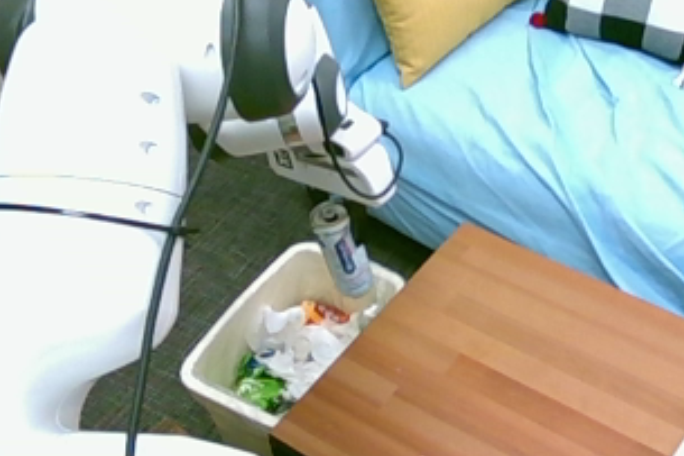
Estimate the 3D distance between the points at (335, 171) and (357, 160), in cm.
6.4
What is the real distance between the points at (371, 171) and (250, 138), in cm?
17.2
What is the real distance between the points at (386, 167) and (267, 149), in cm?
17.0
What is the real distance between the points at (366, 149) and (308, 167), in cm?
11.8
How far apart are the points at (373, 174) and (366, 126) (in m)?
0.058
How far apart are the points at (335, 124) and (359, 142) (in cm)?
9.0
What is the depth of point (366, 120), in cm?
110.8
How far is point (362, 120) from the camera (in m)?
1.107
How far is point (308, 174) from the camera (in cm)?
119.0
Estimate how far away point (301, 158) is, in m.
1.179
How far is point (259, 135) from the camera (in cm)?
98.7
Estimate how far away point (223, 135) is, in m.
0.976
